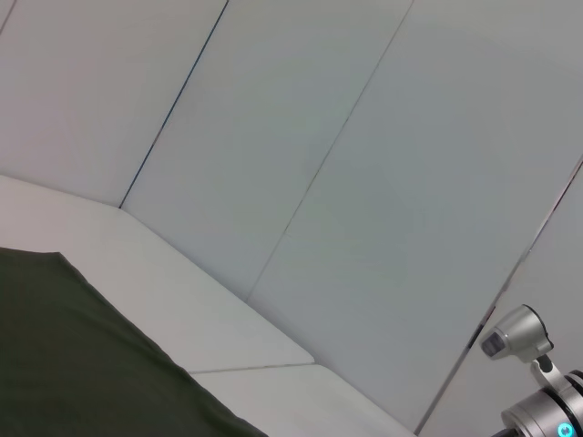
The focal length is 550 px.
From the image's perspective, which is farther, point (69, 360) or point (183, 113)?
point (183, 113)

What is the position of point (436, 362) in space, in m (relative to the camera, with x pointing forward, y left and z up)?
(0.870, -0.236, -0.220)

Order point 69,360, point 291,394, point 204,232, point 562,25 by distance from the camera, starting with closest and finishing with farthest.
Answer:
point 69,360
point 291,394
point 562,25
point 204,232

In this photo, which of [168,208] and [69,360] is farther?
[168,208]

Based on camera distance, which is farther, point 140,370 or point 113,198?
point 113,198

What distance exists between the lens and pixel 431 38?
0.958 meters

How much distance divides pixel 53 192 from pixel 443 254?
0.706 metres

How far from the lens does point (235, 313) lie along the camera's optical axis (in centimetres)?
93.6

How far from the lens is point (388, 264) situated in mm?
930

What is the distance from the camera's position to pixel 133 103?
1102 millimetres

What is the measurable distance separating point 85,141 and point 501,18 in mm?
766

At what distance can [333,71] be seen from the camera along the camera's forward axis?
103.3 centimetres

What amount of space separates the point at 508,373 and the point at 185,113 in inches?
30.76

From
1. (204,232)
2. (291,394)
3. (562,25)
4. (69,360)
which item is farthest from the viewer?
(204,232)

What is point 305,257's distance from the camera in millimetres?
1002

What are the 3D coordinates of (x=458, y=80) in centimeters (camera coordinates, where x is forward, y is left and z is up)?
(92.7, -28.8, 23.5)

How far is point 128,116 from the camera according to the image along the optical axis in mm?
1108

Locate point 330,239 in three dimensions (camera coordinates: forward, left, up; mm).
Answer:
(985, -80, -32)

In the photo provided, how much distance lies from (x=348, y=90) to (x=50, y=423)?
30.13 inches

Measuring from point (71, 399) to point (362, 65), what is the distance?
2.501 feet

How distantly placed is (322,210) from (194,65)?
0.435m

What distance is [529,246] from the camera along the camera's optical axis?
33.14 inches

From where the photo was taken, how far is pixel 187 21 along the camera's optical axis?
1106 millimetres
